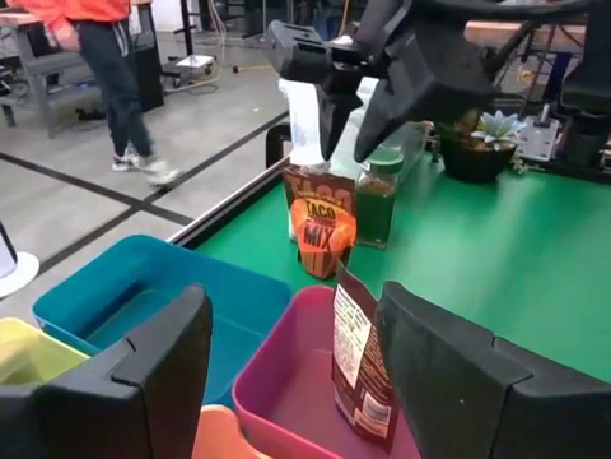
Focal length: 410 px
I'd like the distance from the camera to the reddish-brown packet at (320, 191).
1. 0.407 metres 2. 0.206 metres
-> 1.
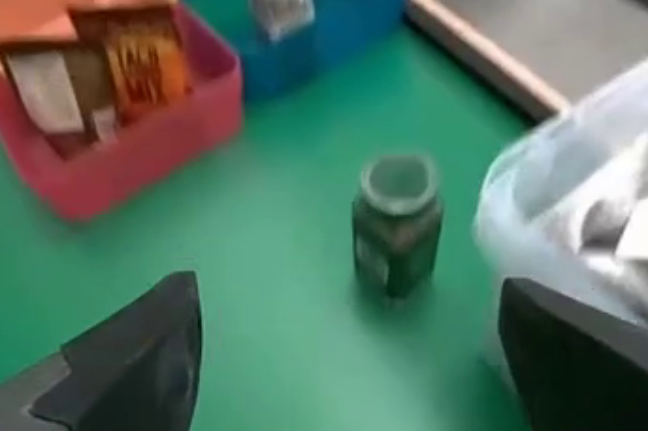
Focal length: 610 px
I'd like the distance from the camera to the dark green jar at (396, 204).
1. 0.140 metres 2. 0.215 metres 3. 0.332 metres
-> 3.
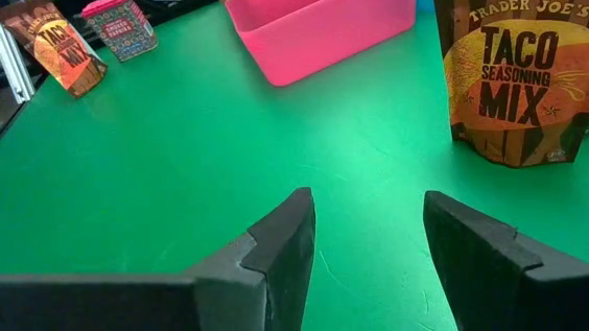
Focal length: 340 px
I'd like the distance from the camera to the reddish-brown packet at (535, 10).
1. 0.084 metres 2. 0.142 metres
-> 2.
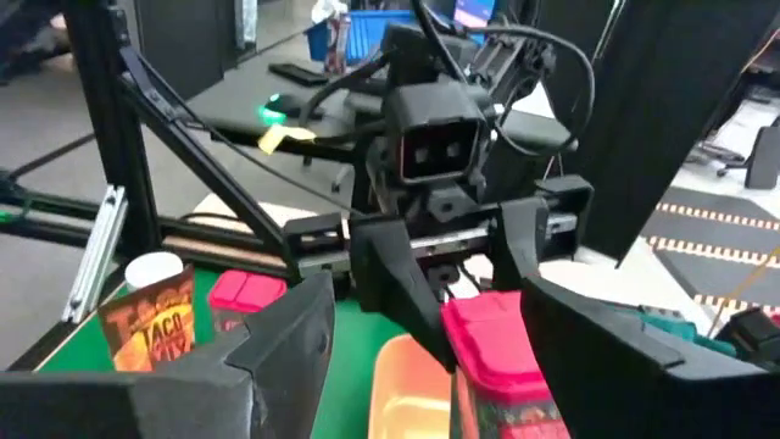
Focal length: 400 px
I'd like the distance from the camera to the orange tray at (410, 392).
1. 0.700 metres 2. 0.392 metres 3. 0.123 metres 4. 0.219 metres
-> 2.
